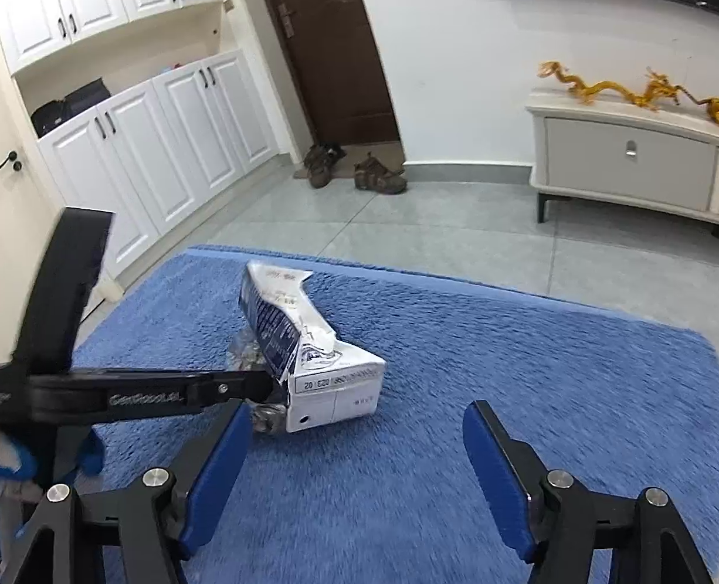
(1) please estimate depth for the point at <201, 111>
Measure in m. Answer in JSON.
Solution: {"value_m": 1.80}
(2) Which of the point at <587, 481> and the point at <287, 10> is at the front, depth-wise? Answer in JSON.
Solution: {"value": "point at <587, 481>"}
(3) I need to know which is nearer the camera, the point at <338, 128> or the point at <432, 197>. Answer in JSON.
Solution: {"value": "point at <432, 197>"}
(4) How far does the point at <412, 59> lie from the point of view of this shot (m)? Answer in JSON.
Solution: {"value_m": 1.22}
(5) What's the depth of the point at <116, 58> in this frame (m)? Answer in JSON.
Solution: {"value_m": 1.43}
